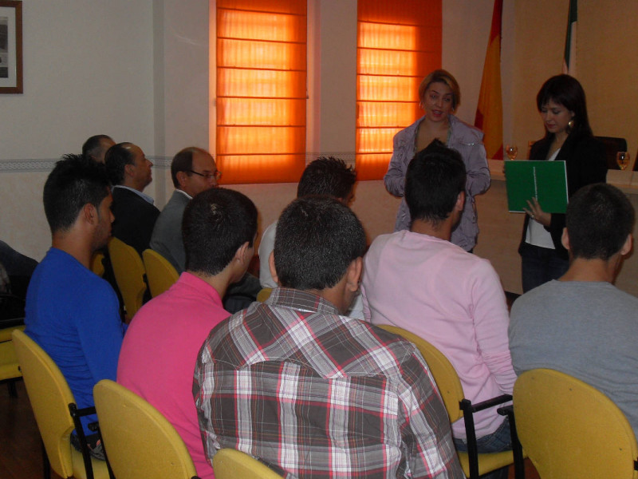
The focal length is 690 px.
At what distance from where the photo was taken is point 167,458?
1.40 m

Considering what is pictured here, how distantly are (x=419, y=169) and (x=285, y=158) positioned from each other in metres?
4.12

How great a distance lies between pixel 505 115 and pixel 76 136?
14.5 feet

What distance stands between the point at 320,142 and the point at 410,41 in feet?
4.57

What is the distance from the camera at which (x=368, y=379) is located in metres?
1.16

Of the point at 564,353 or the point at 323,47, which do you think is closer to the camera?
the point at 564,353

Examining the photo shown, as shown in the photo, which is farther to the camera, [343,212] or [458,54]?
[458,54]

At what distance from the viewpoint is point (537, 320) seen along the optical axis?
1.81 meters

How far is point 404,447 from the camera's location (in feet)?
3.98

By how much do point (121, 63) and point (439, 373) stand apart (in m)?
4.60

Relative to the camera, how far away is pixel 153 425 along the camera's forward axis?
137 cm

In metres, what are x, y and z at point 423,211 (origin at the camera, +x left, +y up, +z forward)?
(-0.33, 0.09, 2.17)

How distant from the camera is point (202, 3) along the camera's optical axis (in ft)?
18.8

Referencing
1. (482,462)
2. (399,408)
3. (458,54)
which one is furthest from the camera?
(458,54)

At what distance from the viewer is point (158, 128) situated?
18.9 feet

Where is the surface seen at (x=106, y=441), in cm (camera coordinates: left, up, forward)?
(50, -47, 163)

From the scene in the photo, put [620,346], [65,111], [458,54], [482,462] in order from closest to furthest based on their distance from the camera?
[620,346] < [482,462] < [65,111] < [458,54]

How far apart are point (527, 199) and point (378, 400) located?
2380 millimetres

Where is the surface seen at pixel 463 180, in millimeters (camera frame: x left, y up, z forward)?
(-467, 192, 2219)

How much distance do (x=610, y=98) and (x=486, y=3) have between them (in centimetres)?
159

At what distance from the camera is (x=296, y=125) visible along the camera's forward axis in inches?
248

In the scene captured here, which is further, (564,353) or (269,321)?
(564,353)

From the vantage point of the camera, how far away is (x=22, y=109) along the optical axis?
5247 millimetres
